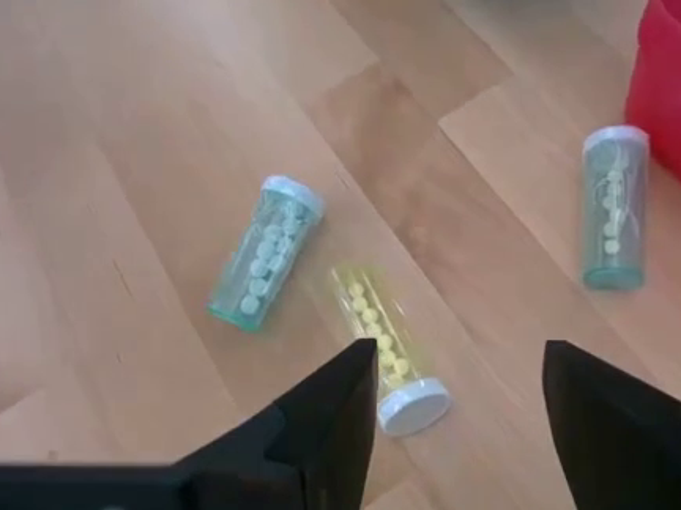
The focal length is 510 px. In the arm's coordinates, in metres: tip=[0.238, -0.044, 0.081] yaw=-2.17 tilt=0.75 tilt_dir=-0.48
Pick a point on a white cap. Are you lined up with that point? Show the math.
White cap: pixel (412, 408)
Going straight down, the gripper lands at: (469, 419)
Offset right in the picture ≈ -0.020 m
Offset up in the picture ≈ 0.002 m
Picture right, in the arm's axes = (cos(yaw), sin(yaw)) = (cos(-2.17), sin(-2.17)) = (-0.564, -0.826)
Picture up, in the arm's axes = (-sin(yaw), cos(yaw)) = (0.826, -0.564)
Move = offset right × picture right + offset up × picture up = -0.020 × (-0.564, -0.826) + 0.002 × (0.826, -0.564) = (0.013, 0.015) m
New position = tip + move = (0.238, -0.044) + (0.013, 0.015) = (0.251, -0.029) m
Distance to move = √(0.013² + 0.015²) = 0.01985 m
Lined up (within 0.02 m)? 0.01985 < 0.02, so yes
